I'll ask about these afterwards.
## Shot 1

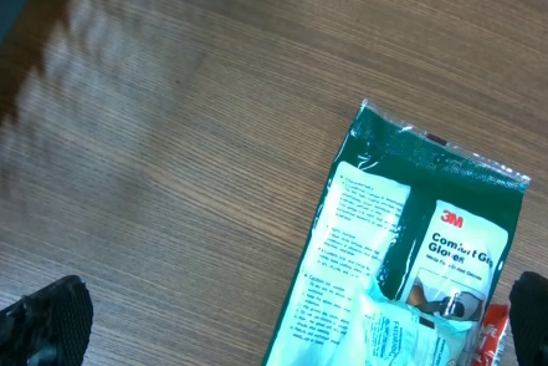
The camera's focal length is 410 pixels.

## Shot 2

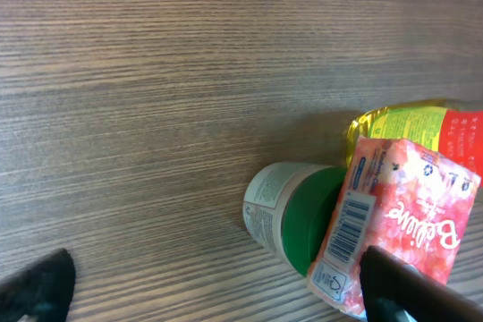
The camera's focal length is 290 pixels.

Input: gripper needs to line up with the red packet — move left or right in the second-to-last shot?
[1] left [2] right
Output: 2
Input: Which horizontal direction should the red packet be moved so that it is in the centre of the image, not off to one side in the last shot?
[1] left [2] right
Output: 1
